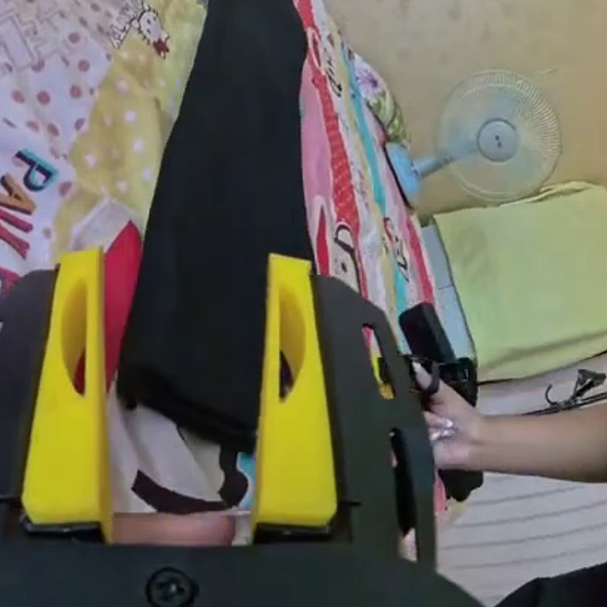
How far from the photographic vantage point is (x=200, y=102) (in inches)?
13.57

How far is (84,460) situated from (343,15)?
1.764 meters

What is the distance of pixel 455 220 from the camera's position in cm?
254.0

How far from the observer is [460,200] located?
2.495m

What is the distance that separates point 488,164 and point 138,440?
164.0cm

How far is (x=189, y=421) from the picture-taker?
9.13 inches

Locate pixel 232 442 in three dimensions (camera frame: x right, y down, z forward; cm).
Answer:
(-4.2, 9.0, 26.1)

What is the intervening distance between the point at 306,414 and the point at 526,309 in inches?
98.87

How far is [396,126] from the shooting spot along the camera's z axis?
1640 mm

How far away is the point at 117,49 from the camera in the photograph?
26.8 centimetres

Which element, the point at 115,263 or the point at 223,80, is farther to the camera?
the point at 223,80

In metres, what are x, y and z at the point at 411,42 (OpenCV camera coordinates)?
(0.504, -1.045, 1.525)

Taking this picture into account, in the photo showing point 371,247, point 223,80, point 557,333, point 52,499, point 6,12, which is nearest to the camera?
point 52,499

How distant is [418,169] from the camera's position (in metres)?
1.684

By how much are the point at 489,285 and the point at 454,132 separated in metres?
1.121

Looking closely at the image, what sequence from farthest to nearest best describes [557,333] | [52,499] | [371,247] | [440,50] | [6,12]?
[557,333]
[440,50]
[371,247]
[6,12]
[52,499]

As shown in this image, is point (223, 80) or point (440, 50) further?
point (440, 50)

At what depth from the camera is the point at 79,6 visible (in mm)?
233

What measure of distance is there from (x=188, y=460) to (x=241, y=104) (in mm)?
357

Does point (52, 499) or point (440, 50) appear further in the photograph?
point (440, 50)

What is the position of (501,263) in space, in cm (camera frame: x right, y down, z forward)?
(117.4, -20.9, 237.1)

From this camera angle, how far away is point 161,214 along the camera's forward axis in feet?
0.847

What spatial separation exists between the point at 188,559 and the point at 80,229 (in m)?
0.195
